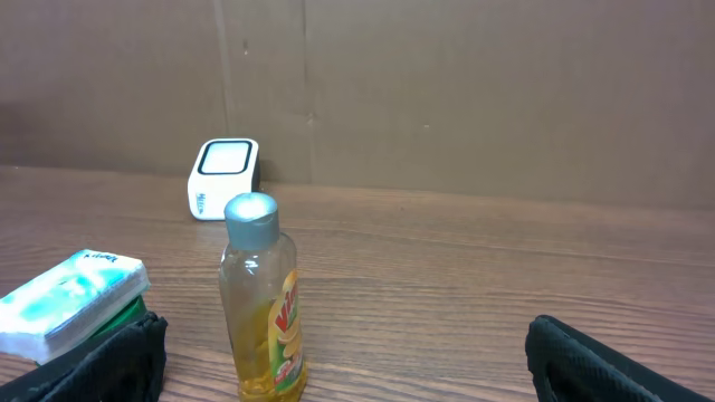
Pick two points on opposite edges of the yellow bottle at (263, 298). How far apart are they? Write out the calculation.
Actual span ≈ 4.7 cm
Opposite edges: (222, 302), (298, 295)
Span in the image = sqrt((298 - 222)^2 + (302 - 295)^2) = 76 px
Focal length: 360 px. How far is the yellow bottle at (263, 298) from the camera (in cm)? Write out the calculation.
Distance from the camera = focal length * actual span / span in the image = 360 * 4.7 / 76 = 22.3 cm
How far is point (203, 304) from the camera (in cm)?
36.8
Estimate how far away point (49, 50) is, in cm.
63.4
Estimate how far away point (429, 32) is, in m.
0.527
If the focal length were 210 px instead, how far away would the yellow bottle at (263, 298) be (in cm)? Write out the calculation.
Distance from the camera = focal length * actual span / span in the image = 210 * 4.7 / 76 = 13.0 cm
